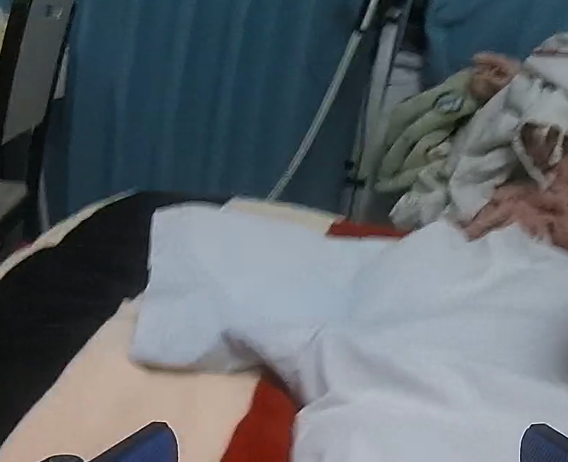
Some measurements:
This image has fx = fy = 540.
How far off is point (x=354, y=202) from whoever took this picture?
approx. 131.4cm
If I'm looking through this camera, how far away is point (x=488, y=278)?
approx. 50.0cm
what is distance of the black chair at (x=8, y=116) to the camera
approx. 99.9cm
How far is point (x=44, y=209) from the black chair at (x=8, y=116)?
approx. 70.8cm
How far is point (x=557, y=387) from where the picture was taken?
approx. 34.3cm
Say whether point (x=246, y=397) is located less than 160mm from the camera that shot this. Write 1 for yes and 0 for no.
0
